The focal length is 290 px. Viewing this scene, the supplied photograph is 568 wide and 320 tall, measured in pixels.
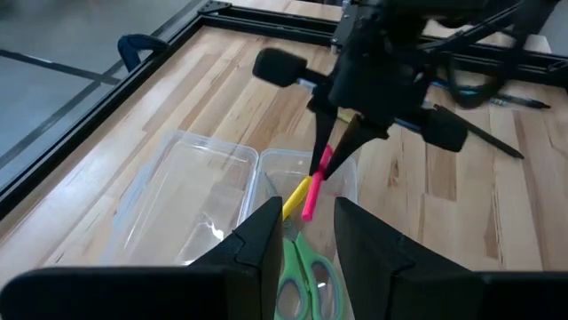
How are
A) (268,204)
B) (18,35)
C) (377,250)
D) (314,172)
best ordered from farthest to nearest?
(18,35)
(314,172)
(268,204)
(377,250)

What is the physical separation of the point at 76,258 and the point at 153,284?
40.8cm

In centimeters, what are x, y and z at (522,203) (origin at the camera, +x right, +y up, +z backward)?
(32.4, -5.5, -38.9)

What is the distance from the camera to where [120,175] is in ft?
1.386

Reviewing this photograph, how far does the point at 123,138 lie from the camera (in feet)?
1.534

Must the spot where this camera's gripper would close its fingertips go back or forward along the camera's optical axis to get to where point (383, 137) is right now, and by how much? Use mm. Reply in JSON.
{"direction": "forward", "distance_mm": 157}

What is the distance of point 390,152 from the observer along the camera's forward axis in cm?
44.5

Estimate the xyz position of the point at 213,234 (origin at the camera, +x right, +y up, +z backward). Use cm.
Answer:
(-9.3, -9.1, -36.6)

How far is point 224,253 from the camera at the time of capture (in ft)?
0.210

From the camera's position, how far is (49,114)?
6.248 ft

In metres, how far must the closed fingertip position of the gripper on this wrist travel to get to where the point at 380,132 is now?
0.176

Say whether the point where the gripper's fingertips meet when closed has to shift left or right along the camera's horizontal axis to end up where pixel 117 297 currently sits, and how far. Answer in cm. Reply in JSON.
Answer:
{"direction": "left", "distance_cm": 3.0}

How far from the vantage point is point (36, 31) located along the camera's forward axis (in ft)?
8.479

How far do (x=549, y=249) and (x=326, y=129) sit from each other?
1.068 ft

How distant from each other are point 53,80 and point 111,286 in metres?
2.791

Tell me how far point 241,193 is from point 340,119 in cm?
21.5

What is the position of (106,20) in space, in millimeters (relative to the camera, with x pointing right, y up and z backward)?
(-1709, 1345, -2697)

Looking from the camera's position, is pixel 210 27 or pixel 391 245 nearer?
pixel 391 245

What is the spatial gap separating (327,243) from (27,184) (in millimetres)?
424

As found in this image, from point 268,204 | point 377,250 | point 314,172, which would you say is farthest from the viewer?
point 314,172

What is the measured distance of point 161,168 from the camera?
43.0 centimetres

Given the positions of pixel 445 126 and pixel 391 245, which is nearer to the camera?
pixel 391 245

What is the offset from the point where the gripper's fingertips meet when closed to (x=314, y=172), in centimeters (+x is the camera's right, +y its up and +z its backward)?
(2.0, 0.9, -19.2)

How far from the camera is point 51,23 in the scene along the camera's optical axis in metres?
2.677

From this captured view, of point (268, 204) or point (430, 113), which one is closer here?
point (268, 204)

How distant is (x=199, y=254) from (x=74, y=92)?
2.298 metres

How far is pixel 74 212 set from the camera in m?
0.385
